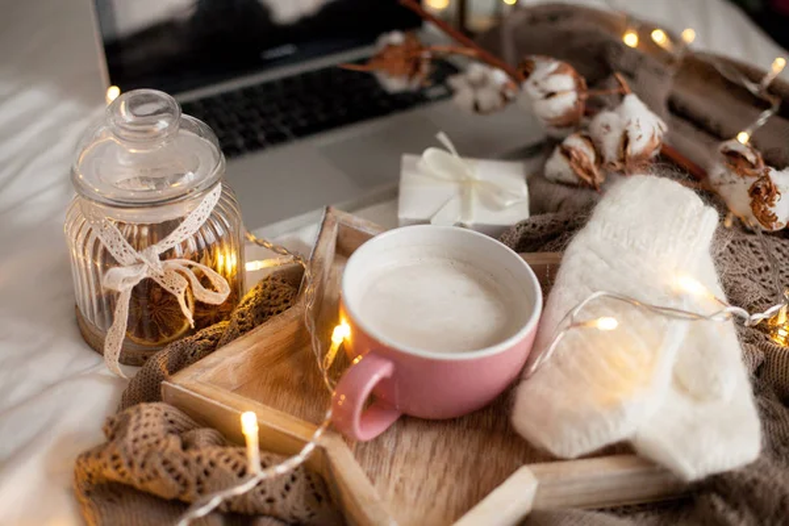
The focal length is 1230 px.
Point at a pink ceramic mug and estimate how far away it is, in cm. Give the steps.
Location: (417, 362)
Edge pixels: (341, 430), (504, 246)
Span in the image = sqrt((504 - 341)^2 + (430 - 246)^2) = 246 px
Physical span ≈ 14.1 cm
Distance from the camera = focal length * physical span / span in the image = 1230 * 14.1 / 246 = 70.5 cm
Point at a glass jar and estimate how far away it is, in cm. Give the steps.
Location: (147, 216)
Edge pixels: (140, 363), (150, 90)
Span in the image = sqrt((150 - 140)^2 + (363 - 90)^2) = 273 px
Physical span ≈ 16.9 cm
Distance from the camera = focal length * physical span / span in the image = 1230 * 16.9 / 273 = 76.1 cm
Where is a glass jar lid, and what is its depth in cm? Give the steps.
Location: (146, 153)
Edge pixels: (74, 162), (218, 145)
Span in the image = sqrt((218 - 74)^2 + (162 - 145)^2) = 145 px
Physical span ≈ 8.9 cm
Distance from the camera = focal length * physical span / span in the image = 1230 * 8.9 / 145 = 75.5 cm
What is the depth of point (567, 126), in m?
0.951
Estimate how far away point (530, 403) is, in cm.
70.3
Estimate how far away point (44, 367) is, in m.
0.809
